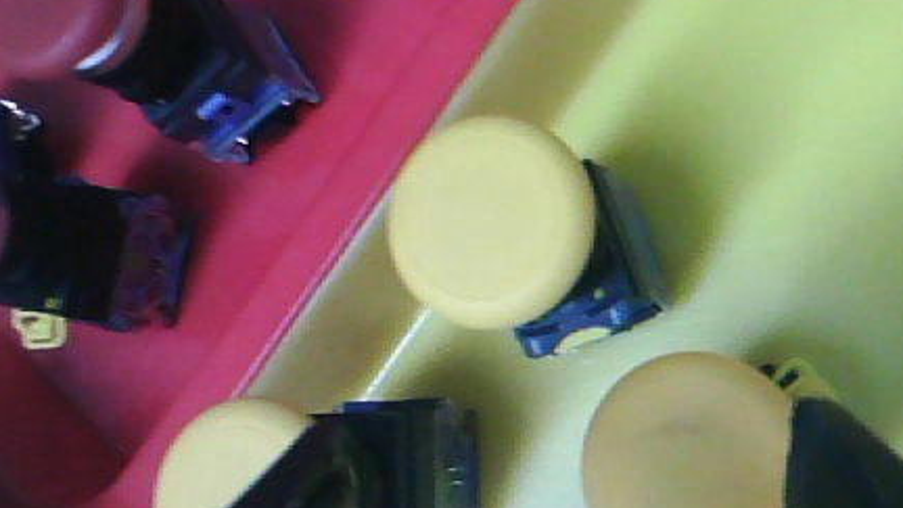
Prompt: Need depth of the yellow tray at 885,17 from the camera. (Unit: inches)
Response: Approximately 9.6 inches.

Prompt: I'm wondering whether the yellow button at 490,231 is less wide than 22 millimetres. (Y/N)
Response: N

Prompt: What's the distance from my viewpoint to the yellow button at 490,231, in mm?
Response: I'd say 181 millimetres.

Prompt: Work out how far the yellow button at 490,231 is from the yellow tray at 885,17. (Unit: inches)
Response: My estimate is 4.7 inches.

